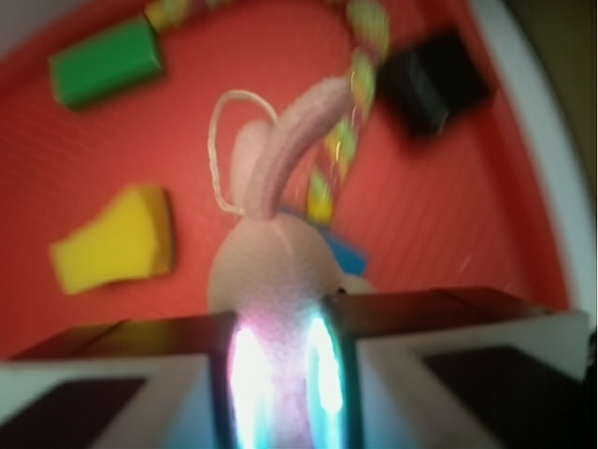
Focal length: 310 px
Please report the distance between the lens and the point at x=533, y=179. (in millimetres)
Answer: It's roughly 151 millimetres from the lens.
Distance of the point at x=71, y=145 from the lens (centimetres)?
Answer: Somewhere near 18 centimetres.
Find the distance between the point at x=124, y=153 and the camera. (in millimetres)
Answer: It's roughly 175 millimetres from the lens.
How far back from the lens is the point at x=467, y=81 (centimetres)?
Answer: 15 centimetres or so.
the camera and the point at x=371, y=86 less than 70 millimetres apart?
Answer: no
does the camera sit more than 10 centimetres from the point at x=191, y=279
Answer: yes
